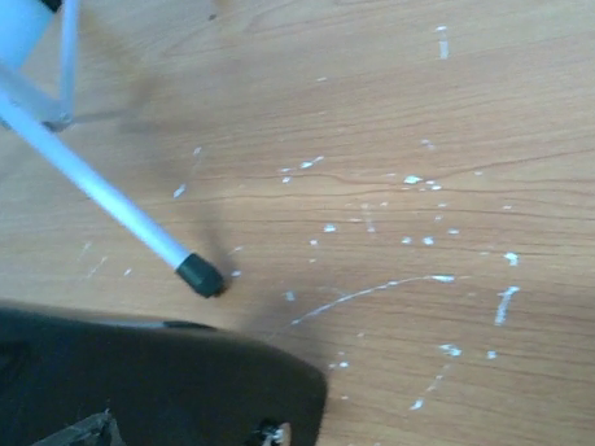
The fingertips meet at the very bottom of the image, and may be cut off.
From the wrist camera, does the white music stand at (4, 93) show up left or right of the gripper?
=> Left, I think.
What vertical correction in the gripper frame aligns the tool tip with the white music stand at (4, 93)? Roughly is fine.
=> You'd move 3 centimetres up.
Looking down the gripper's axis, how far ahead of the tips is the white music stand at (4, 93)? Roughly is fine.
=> Around 23 centimetres to go.
